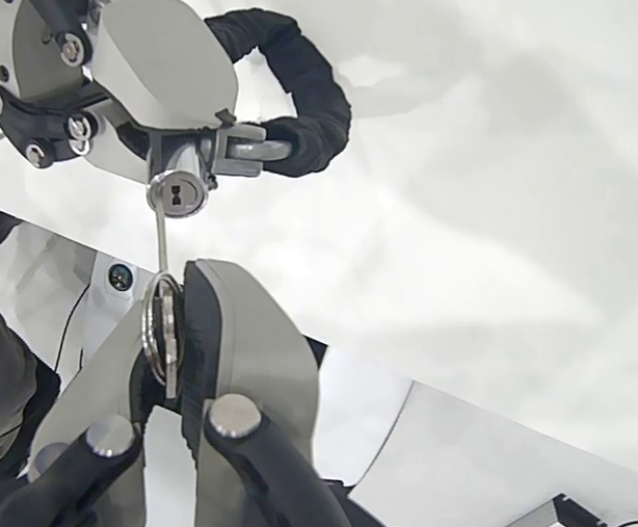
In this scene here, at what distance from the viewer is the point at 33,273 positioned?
1182 millimetres

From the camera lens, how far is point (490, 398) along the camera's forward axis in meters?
0.47

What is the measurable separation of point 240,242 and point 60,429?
15.05 inches

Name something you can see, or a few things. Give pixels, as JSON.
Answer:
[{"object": "key", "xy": [163, 244]}, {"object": "keyhole", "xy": [176, 193]}]

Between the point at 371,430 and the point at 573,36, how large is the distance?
2.135 ft

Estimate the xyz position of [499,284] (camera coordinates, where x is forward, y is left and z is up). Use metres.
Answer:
(0.431, -0.136, -0.018)

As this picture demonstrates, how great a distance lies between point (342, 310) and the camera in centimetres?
46.3

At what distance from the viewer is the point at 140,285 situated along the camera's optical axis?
0.79 metres

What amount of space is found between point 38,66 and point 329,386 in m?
0.71

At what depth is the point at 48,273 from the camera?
1.17 m

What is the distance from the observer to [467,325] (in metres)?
0.45

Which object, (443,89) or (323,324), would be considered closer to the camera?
(443,89)

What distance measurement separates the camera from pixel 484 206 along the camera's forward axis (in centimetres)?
41.1

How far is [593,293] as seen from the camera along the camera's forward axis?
422 mm

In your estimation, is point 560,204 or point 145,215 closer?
point 560,204

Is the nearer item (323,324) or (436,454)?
(323,324)

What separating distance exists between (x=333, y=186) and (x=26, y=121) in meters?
0.28

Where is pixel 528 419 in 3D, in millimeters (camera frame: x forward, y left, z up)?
(471, -178, -137)
